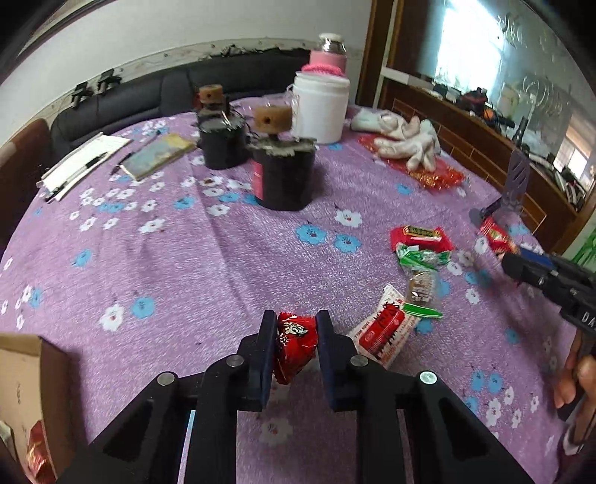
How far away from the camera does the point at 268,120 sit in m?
0.165

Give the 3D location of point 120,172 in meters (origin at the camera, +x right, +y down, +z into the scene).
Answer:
(-0.258, -0.124, 0.251)

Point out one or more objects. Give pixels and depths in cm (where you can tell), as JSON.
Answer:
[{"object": "white-and-red packet", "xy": [386, 329], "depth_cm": 13.9}, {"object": "crumpled red packet", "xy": [294, 346], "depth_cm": 10.8}, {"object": "purple flowered cloth", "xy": [185, 267], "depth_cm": 16.3}, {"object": "cardboard box", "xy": [26, 379]}, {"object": "red candy", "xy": [420, 238], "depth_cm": 18.4}]

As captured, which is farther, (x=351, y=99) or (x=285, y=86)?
(x=351, y=99)

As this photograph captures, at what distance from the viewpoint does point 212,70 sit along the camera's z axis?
0.865 meters

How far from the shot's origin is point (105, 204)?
0.680ft

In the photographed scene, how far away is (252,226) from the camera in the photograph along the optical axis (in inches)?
7.58

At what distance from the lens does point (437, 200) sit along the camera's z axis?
0.245 meters

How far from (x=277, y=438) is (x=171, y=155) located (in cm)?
33.9

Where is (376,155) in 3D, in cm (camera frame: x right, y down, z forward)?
(12.6, -15.4, 31.0)

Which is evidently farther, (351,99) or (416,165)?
(351,99)

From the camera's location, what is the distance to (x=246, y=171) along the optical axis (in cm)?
24.9

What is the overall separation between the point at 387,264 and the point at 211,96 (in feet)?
1.006

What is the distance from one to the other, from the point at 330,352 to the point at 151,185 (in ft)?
0.887

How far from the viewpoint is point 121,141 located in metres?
0.311

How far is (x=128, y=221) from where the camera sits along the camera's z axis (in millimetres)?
190

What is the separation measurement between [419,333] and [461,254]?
120 mm

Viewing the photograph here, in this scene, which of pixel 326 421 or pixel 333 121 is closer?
pixel 326 421
